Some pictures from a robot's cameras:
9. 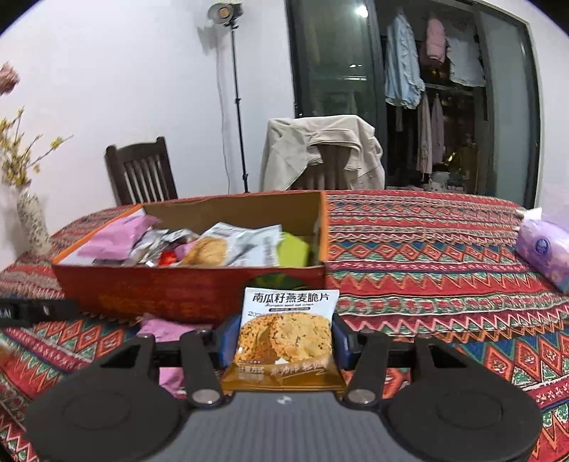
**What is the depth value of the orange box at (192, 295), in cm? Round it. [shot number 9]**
roughly 21 centimetres

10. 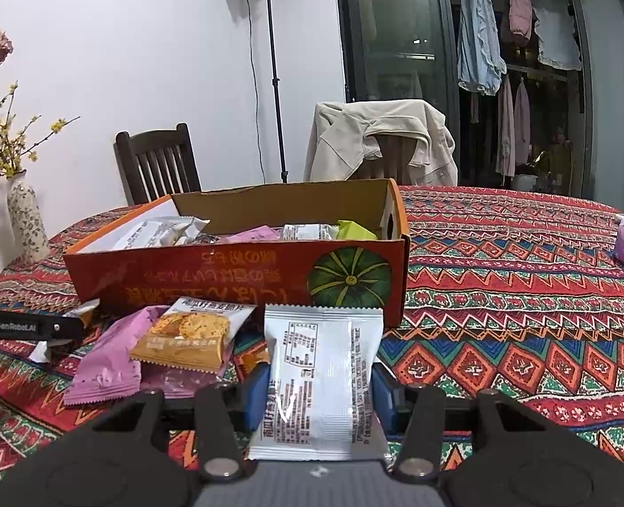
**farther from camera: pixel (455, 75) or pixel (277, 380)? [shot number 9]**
pixel (455, 75)

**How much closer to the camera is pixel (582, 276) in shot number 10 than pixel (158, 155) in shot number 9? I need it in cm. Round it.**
83 centimetres

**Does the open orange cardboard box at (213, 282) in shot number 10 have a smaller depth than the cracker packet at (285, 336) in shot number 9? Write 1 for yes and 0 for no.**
0

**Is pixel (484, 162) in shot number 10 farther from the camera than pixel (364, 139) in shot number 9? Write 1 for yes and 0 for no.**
1

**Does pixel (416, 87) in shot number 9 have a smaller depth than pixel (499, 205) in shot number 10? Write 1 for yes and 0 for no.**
0

